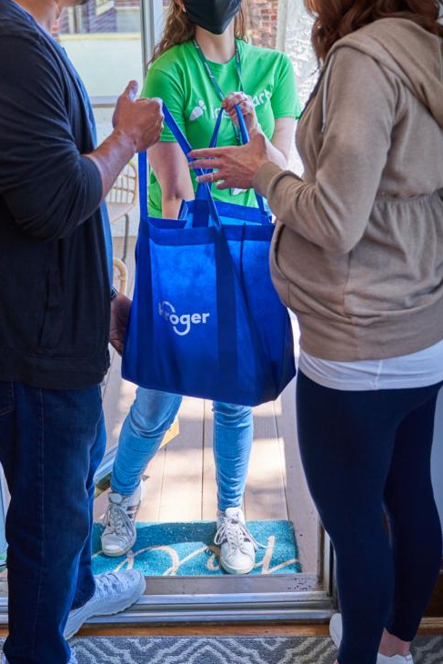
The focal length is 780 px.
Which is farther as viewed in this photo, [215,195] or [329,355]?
[215,195]

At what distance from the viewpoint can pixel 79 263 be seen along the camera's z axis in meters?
1.26

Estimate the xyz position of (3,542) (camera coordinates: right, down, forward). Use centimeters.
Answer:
(-58, 56, 209)

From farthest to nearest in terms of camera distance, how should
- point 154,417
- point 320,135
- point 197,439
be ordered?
point 197,439 > point 154,417 > point 320,135

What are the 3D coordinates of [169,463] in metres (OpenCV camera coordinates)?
(-0.18, 0.45, 2.72)

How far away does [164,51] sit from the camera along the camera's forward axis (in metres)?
1.75

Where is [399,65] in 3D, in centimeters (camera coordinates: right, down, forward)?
(24, -36, 105)

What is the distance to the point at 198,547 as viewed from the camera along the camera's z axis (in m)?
2.18

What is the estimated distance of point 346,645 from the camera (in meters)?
1.40

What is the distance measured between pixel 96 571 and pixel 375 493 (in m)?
1.05

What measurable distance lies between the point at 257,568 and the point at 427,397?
0.99 metres

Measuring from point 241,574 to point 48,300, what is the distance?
1059mm

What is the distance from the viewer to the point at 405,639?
153 cm

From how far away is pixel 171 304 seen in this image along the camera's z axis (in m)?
1.50

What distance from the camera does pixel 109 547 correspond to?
83.5 inches

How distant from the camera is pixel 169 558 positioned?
6.97ft

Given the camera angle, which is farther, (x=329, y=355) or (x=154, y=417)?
(x=154, y=417)

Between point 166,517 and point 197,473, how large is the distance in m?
0.31

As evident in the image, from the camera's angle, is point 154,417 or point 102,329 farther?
point 154,417

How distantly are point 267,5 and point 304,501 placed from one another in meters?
5.18

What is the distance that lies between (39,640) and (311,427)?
636mm

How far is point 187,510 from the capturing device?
240 centimetres

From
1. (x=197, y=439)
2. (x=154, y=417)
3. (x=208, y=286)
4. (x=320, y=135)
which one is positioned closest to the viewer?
(x=320, y=135)
